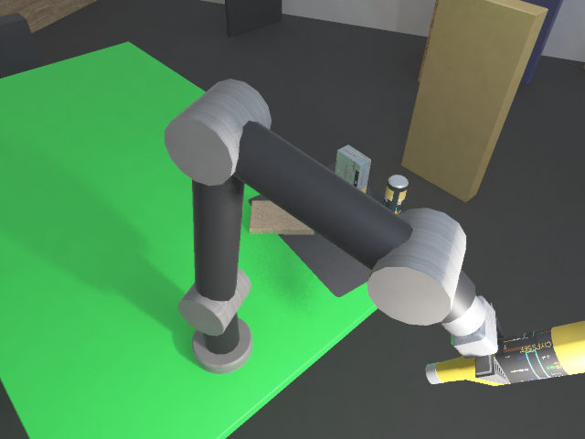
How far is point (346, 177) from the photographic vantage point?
4.095ft

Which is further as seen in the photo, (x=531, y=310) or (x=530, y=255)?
(x=530, y=255)

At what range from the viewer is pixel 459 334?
1.924 ft

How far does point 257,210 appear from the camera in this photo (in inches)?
50.45

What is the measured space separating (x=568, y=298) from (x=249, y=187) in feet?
5.017

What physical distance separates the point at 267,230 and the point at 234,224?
546 mm

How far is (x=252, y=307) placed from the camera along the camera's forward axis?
1073 millimetres

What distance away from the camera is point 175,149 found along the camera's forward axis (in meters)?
0.575

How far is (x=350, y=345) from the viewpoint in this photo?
5.969 feet

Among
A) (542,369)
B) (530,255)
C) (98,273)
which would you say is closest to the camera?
(542,369)

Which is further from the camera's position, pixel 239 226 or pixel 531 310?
pixel 531 310

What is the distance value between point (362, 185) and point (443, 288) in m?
0.768

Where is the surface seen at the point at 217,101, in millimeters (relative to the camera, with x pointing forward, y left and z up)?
(558, 91, 142)

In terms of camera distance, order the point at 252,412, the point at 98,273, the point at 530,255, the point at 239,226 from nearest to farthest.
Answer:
1. the point at 239,226
2. the point at 252,412
3. the point at 98,273
4. the point at 530,255

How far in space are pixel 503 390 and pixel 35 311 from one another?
5.126ft

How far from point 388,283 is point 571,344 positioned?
0.253 meters

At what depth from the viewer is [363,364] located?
1761mm

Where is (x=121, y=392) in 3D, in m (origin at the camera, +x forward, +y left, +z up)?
(0.920, 0.341, -0.345)

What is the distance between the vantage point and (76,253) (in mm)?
1182

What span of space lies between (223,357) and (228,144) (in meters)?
0.551

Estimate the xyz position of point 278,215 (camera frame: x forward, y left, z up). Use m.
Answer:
(1.270, 0.039, 0.011)

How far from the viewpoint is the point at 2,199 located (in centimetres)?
132.3
